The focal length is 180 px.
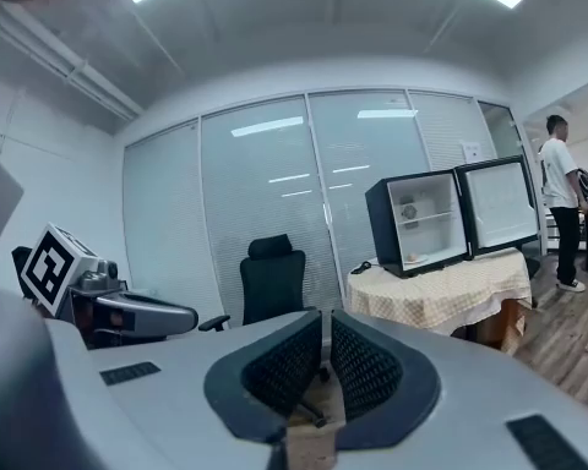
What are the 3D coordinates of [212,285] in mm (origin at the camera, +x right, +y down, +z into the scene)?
(-744, 461, 1647)

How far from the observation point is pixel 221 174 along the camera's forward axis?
1.642 metres

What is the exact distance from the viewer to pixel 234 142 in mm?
1631

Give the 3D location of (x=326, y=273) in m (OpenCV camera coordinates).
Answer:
(0.271, 0.332, 1.555)

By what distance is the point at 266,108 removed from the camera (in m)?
1.607

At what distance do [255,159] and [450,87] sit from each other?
98.90 inches

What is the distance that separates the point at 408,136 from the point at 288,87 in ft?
4.346

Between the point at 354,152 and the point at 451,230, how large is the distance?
3.585 feet

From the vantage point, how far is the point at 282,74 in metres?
1.584

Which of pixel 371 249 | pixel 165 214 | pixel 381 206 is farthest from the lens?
pixel 165 214

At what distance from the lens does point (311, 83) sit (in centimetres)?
155.3

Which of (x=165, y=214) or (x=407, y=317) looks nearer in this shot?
(x=407, y=317)

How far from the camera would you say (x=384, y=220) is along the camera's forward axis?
2.761ft

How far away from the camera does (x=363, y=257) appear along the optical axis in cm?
153.3

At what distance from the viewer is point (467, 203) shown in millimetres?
652

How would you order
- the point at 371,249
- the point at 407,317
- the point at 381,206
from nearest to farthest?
1. the point at 407,317
2. the point at 381,206
3. the point at 371,249

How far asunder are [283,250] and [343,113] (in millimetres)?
1405

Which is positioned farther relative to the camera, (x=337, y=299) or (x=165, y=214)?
(x=165, y=214)

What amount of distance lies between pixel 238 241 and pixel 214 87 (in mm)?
1706

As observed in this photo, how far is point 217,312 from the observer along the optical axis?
1644 millimetres

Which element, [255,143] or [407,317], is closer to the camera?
[407,317]

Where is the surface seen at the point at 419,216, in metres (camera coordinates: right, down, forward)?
(0.726, -0.104, 0.923)

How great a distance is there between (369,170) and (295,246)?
947 millimetres
